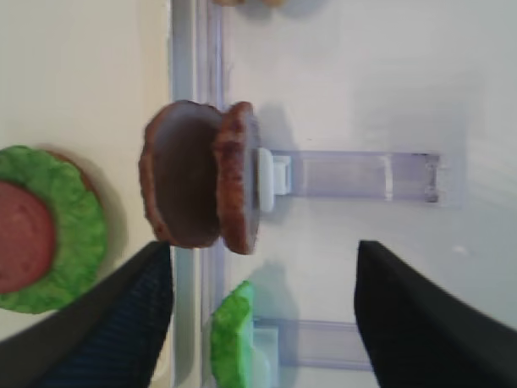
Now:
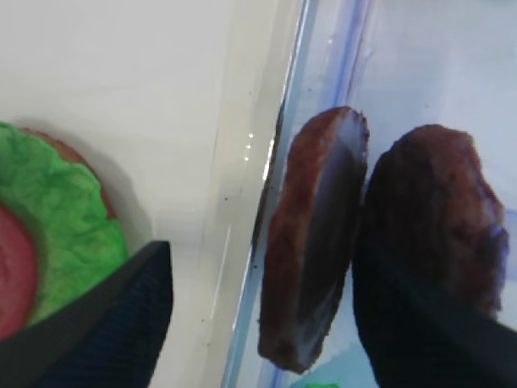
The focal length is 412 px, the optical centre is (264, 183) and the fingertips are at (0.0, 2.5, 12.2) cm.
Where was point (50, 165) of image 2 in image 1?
[49, 164]
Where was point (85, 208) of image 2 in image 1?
[72, 186]
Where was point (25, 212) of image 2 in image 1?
[42, 194]
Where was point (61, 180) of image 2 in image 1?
[57, 172]
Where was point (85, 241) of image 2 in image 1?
[77, 206]
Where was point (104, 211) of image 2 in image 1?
[83, 186]
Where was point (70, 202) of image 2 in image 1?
[65, 184]
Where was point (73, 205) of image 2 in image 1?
[66, 186]
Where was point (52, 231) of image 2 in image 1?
[58, 203]
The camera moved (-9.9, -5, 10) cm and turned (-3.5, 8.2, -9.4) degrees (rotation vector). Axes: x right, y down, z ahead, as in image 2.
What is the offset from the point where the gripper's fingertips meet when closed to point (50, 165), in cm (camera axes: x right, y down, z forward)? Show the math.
In image 1: (49, 164)
Lens distortion: small
Without the rotation = (49, 164) rotated by (3.5, -8.2, 9.4) degrees = (-25, 92)
Shift in x = -25 − 50 = -75 px
Pixels from centre = -25 − 264 = -289 px
Depth = (focal length × move right − pixels from centre × move ahead) ÷ shift = (412 × (-9.9) − (-289) × 10) ÷ (-75) = (-4078.8 − (-2890)) ÷ (-75) = -1188.8 ÷ (-75) = 15.9 cm
Right of the camera = (x − centre x) × depth ÷ focal length = (50 − 264) × 15.9 ÷ 412 = -8.3 cm
Down from the camera = (y − centre y) × depth ÷ focal length = (165 − 183) × 15.9 ÷ 412 = -0.7 cm
From the fingertips = (right, down, depth) − fingertips = (-8.3, -0.7, 15.9) − (0.0, 2.5, 12.2) = (-8.3, -3.2, 3.7) cm
Would the fingertips close on that exact spot? no
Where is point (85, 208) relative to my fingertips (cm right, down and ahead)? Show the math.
In image 1: (72, 186)
Lens distortion: small
Without the rotation = (72, 186) rotated by (3.5, -8.2, 9.4) degrees = (-2, 121)
Shift in x = -2 − 85 = -87 px
Pixels from centre = -2 − 264 = -266 px
Depth = (focal length × move right − pixels from centre × move ahead) ÷ shift = (412 × (-9.9) − (-266) × 10) ÷ (-87) = (-4078.8 − (-2660)) ÷ (-87) = -1418.8 ÷ (-87) = 16.3 cm
Right of the camera = (x − centre x) × depth ÷ focal length = (85 − 264) × 16.3 ÷ 412 = -7.1 cm
Down from the camera = (y − centre y) × depth ÷ focal length = (208 − 183) × 16.3 ÷ 412 = 1.0 cm
From the fingertips = (right, down, depth) − fingertips = (-7.1, 1.0, 16.3) − (0.0, 2.5, 12.2) = (-7.1, -1.5, 4.1) cm
Would the fingertips close on that exact spot? no
